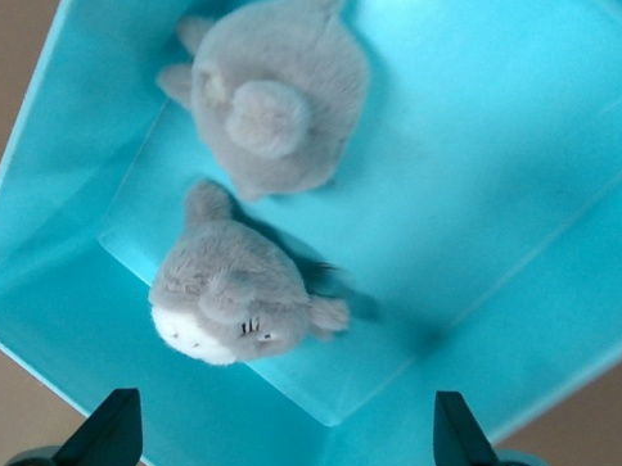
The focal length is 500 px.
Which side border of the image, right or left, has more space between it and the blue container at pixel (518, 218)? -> left
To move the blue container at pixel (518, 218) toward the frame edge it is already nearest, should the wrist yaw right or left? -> left
